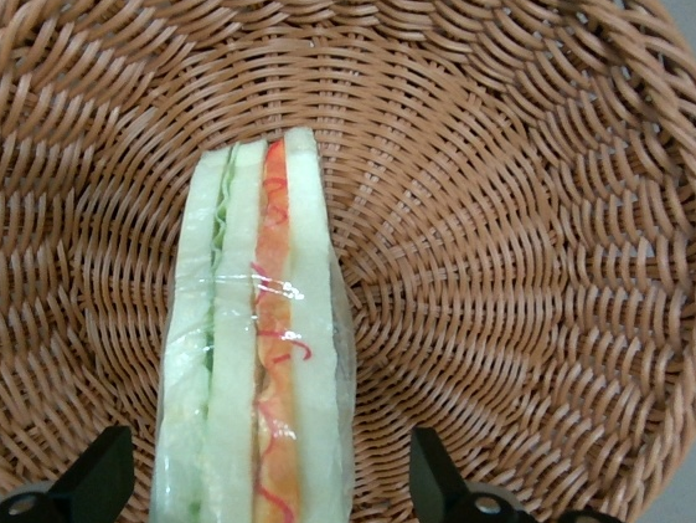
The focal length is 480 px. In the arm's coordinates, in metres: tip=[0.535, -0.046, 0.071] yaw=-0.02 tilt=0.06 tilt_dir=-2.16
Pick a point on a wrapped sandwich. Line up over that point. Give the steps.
Wrapped sandwich: pixel (252, 352)
Spot straight below the gripper: (275, 436)
Error right in the image ≈ -0.004 m
Error up in the image ≈ 0.039 m
Image right, in the arm's axes = (cos(yaw), sin(yaw)) = (cos(-0.02), sin(-0.02)) = (1.000, -0.020)
Image up, in the arm's axes = (-sin(yaw), cos(yaw)) = (0.020, 1.000)
Move = error right × image right + error up × image up = -0.004 × (1.000, -0.020) + 0.039 × (0.020, 1.000) = (-0.003, 0.039) m
Target = tip + move = (0.535, -0.046) + (-0.003, 0.039) = (0.532, -0.007) m
Length of the move = √((-0.003)² + 0.039²) = 0.039 m
Lined up already (within 0.02 m)? 0.039 ≥ 0.02, so no
